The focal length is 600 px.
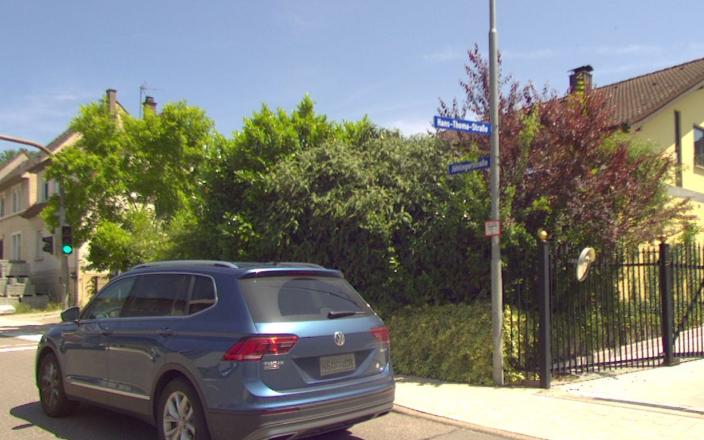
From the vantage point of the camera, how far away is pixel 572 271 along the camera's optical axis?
8.53m

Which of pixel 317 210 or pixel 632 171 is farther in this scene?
pixel 317 210

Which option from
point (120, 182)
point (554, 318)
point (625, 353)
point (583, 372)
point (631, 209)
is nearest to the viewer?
point (554, 318)

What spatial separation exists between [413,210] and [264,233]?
2993mm

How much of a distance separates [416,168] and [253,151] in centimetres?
357

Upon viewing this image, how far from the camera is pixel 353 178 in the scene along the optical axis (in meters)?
9.85

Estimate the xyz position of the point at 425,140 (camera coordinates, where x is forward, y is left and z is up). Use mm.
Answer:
(10869, -1312, 1360)

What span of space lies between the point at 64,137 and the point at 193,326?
41385 mm

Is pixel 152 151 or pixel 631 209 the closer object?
pixel 631 209

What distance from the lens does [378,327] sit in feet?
13.5

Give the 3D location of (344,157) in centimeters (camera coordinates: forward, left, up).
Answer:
(1046, 13, 104)

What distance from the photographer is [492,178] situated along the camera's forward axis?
10.1 meters

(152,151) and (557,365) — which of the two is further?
(152,151)

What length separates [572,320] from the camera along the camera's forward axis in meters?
8.75

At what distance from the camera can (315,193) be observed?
1034 cm

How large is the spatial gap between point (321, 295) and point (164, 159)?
16.0 m

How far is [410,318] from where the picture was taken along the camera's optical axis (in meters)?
4.42

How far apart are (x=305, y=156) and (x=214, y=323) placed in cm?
674

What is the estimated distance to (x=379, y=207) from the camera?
359 inches

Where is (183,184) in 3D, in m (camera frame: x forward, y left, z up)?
(20.69, 5.68, 1.13)

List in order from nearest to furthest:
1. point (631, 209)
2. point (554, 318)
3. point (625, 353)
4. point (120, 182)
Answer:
1. point (554, 318)
2. point (631, 209)
3. point (625, 353)
4. point (120, 182)

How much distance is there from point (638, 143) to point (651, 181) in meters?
1.04

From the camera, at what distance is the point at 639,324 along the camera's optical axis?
32.8ft
